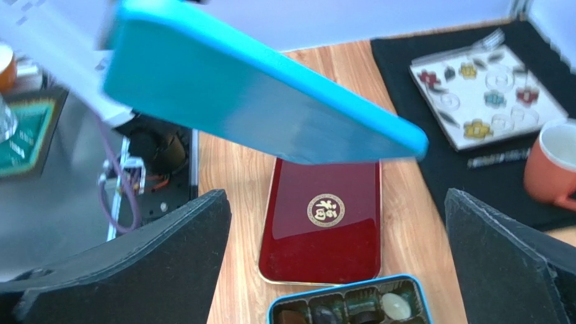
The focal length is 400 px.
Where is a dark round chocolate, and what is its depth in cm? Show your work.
Position in the image: (366, 318)
Edges: (349, 320), (380, 317)
Apparent span = sqrt((380 - 349)^2 + (320 - 317)^2) = 31 px
Actual span: about 3.8 cm
Depth = focal length * actual span / apparent span = 400 * 3.8 / 31 = 49.0 cm
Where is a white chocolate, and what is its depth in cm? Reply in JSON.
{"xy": [396, 309], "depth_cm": 48.8}
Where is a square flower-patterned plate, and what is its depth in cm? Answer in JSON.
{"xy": [493, 105], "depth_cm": 69.7}
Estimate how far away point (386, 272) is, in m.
0.539
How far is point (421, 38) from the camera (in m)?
0.818
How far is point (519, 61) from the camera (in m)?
0.758
